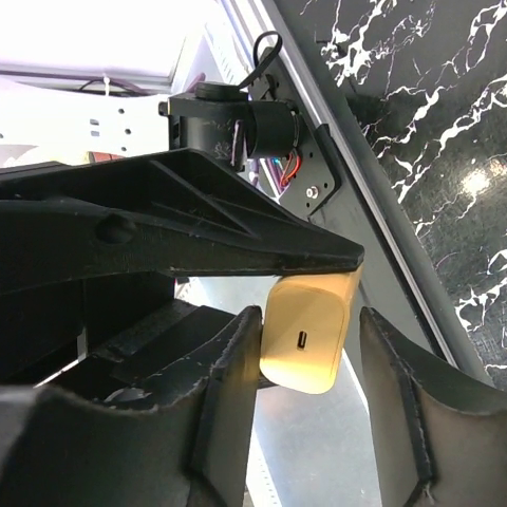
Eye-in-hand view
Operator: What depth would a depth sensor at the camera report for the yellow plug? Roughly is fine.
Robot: The camera is 13 cm from the yellow plug.
